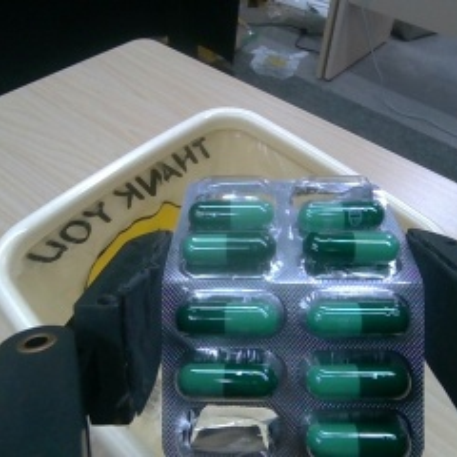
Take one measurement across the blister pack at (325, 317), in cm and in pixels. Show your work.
Actual span ≈ 4.9 cm
Edge pixels: (162, 317), (421, 317)
Span in pixels = 421 - 162 = 259 px
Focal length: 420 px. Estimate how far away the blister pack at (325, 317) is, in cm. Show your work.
Distance from the camera = focal length · actual span / span in pixels = 420 · 4.9 / 259 = 7.9 cm
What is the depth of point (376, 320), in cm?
7.6
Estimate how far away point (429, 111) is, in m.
1.631
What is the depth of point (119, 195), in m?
0.213
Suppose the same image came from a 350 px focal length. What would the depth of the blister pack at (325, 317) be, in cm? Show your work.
Distance from the camera = focal length · actual span / span in pixels = 350 · 4.9 / 259 = 6.6 cm
